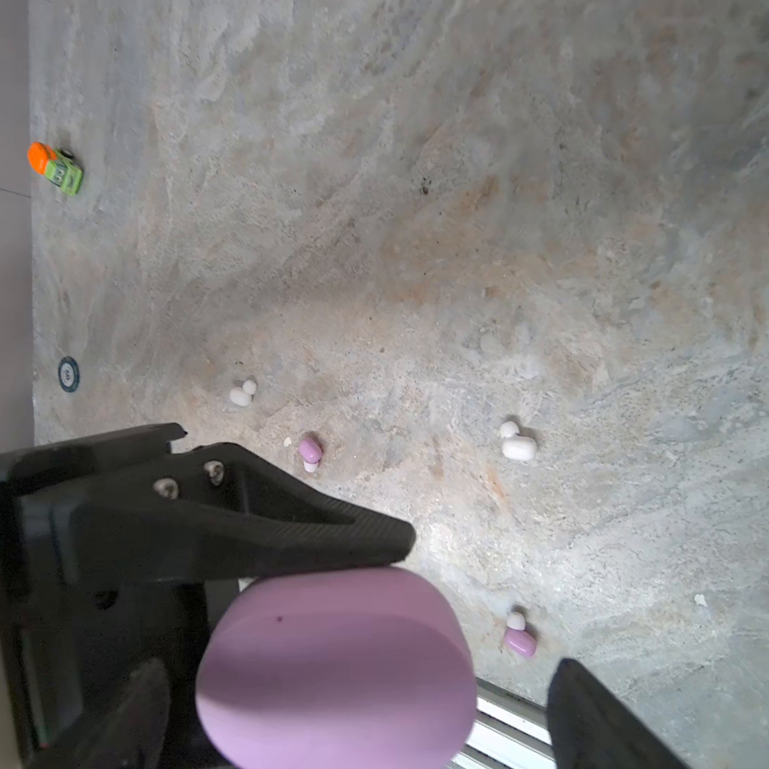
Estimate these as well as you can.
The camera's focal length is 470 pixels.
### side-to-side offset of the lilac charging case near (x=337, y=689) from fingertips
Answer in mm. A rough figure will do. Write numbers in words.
one millimetre left

